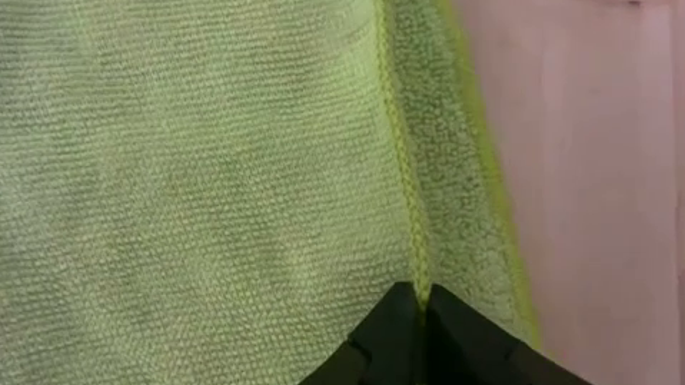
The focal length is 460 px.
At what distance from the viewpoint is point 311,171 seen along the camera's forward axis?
0.412 ft

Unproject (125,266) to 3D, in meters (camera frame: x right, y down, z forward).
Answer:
(-0.055, 0.019, 0.121)

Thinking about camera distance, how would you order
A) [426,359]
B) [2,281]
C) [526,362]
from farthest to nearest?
[2,281]
[426,359]
[526,362]

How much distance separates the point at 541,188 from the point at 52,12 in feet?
0.46

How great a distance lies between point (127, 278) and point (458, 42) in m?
0.11

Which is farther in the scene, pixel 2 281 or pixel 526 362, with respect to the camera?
pixel 2 281

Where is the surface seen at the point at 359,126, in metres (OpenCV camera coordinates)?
(0.005, -0.018, 0.127)

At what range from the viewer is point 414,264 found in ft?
0.40

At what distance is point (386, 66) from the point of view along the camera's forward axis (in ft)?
0.42

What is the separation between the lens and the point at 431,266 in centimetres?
12.2

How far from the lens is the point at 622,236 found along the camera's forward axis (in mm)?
131

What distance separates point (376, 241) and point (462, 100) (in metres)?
0.05

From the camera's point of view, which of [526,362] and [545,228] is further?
[545,228]

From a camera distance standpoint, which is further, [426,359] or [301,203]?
[301,203]

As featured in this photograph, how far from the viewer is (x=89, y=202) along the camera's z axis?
123 mm

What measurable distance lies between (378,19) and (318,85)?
0.080ft

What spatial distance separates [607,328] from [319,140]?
10.2 centimetres

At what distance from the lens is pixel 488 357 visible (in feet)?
0.22

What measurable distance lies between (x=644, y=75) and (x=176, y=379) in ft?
0.52

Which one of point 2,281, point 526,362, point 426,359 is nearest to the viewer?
point 526,362

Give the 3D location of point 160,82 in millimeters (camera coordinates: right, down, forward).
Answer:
(-47, -29, 127)

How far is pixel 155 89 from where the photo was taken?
12.7 centimetres

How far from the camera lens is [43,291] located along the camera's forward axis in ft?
0.39
